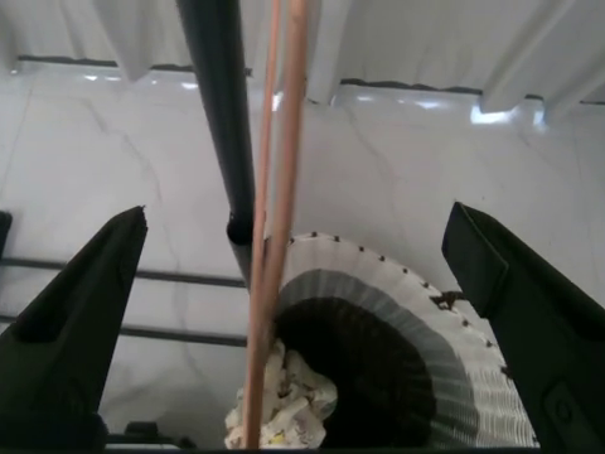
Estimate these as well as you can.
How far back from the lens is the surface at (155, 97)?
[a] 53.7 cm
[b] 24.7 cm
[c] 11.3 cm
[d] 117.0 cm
d

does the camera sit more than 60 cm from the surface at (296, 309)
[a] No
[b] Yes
b

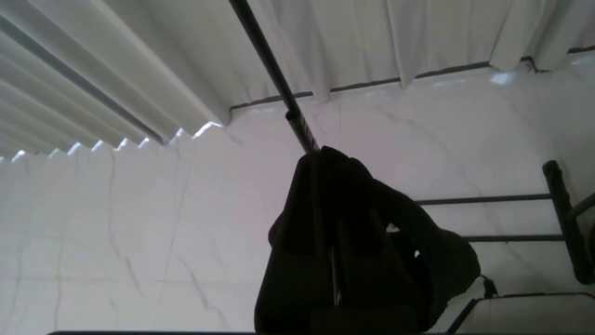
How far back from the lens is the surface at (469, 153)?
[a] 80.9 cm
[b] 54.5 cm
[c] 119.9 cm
c

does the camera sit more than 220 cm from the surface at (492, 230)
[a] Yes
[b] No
b

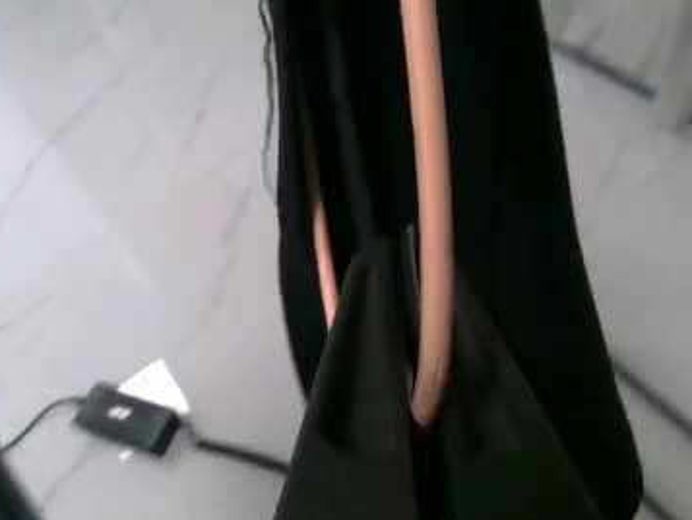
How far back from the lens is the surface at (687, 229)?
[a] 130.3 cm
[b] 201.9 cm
a

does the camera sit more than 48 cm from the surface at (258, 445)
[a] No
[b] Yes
b

